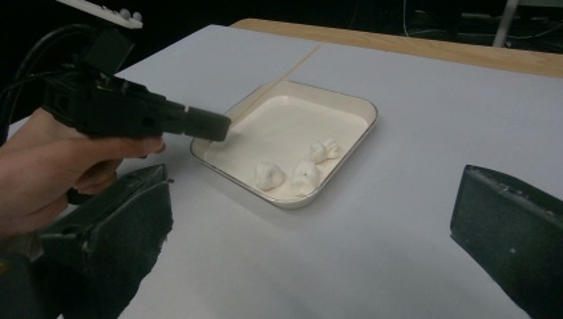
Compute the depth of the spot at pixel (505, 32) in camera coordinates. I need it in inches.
about 52.8 in
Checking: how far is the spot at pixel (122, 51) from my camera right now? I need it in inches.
about 9.0 in
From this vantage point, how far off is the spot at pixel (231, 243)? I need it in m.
about 0.222 m
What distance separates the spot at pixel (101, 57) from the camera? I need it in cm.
about 22.1 cm
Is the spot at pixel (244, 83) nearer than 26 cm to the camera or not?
no
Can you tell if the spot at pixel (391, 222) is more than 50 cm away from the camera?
no
